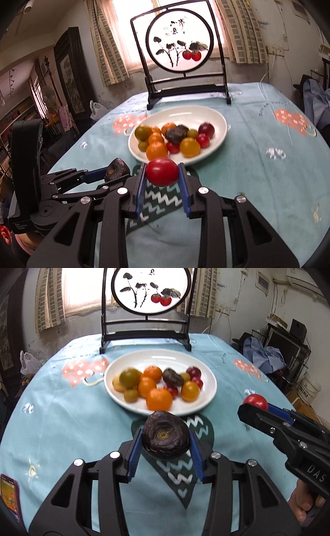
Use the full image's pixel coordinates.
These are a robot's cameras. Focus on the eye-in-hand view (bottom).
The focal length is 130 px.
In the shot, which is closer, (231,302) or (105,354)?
(105,354)

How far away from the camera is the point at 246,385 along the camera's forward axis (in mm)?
325

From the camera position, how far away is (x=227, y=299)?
2.809 ft

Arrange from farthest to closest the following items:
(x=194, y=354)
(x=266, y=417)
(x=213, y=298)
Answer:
(x=213, y=298)
(x=194, y=354)
(x=266, y=417)

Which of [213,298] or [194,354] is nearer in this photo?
[194,354]

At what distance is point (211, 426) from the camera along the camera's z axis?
225mm

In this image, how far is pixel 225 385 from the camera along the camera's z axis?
1.059 ft

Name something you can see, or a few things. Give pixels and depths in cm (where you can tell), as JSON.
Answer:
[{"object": "round table", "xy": [61, 416], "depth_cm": 19.2}, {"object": "white plate", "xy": [208, 396], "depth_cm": 24.8}, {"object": "phone", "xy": [10, 494]}]

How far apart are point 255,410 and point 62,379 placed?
40.8 centimetres

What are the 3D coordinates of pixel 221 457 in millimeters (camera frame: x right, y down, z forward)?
(38, 39, 73)

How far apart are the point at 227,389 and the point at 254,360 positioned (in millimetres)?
871

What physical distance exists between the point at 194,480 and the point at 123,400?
18.5 cm

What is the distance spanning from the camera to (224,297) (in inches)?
33.17

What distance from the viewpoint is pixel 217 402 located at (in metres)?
0.27

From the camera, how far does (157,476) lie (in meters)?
0.15

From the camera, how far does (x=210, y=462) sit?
0.07 meters

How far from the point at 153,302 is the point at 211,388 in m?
0.39

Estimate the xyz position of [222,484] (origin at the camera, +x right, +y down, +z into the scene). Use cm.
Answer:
(3.1, 4.6, 5.1)
